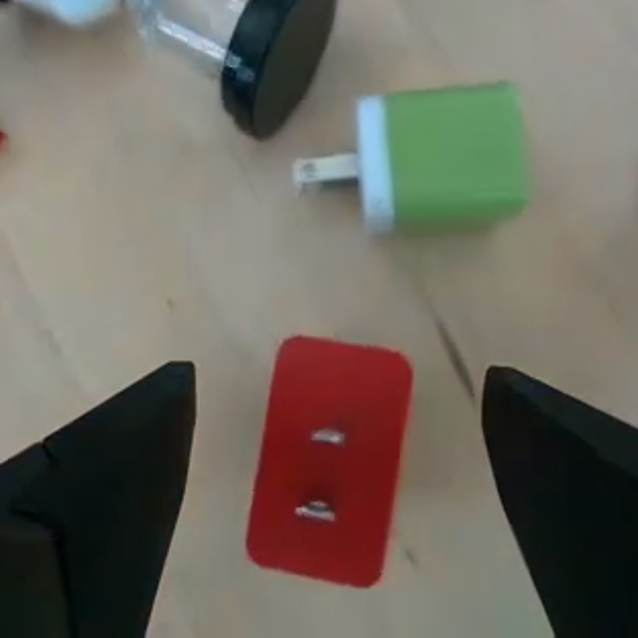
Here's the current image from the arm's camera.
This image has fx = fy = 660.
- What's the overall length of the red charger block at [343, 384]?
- It's 4.5 centimetres long.
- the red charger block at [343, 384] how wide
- Maybe 2.7 centimetres.
